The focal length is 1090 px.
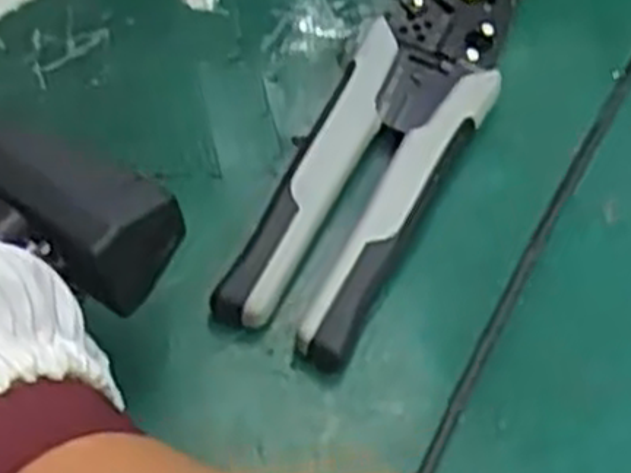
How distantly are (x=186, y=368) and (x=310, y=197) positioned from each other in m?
0.069

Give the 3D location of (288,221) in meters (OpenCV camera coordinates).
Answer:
(-0.008, -0.005, 0.357)

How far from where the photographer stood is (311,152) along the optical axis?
14.54 inches

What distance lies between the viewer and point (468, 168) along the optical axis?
0.381m

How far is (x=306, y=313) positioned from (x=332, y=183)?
0.053m

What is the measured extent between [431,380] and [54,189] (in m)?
0.133

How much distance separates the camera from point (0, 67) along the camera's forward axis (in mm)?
391

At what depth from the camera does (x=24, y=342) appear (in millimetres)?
256

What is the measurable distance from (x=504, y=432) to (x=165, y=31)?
18.6 cm

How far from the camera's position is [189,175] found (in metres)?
0.377

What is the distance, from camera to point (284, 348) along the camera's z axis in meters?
0.346

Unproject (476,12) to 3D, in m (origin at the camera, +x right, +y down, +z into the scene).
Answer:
(0.060, -0.083, 0.404)

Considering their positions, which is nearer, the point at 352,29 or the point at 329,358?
the point at 329,358

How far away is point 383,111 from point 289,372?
0.098 meters

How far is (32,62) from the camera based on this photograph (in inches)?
15.24

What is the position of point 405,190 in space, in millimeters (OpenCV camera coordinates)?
(30, -15, 362)

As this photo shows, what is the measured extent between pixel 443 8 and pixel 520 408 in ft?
0.505

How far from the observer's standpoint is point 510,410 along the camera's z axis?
345 millimetres

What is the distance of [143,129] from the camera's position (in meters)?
0.382

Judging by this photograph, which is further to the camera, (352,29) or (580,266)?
(352,29)

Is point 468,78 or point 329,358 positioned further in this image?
point 468,78
